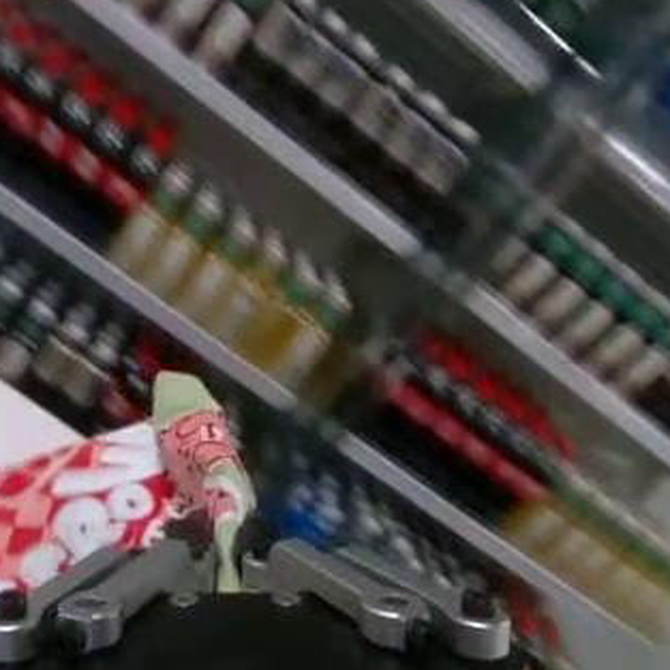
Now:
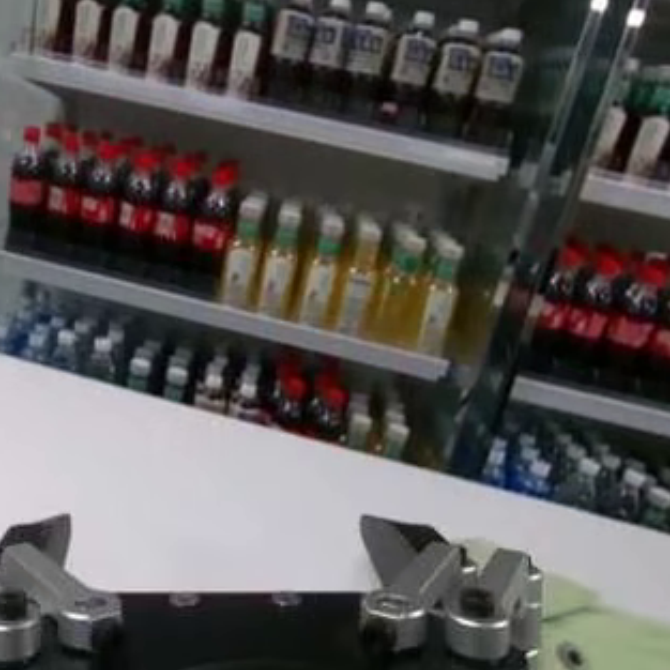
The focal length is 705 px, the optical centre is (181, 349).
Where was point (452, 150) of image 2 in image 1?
[375, 211]
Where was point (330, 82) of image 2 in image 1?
[295, 95]
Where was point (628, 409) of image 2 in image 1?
[418, 490]
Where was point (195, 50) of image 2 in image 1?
out of view
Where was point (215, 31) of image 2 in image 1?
out of view
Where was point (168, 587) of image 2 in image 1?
out of view
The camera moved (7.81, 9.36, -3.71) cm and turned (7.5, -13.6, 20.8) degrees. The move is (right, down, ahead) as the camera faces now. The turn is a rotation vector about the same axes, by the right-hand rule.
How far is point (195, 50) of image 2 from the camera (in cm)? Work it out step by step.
In image 1: out of view, so can't triangulate
Estimated depth ~ 121.8 cm
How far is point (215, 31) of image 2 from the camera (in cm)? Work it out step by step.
In image 1: out of view, so can't triangulate
Estimated depth ~ 120.2 cm
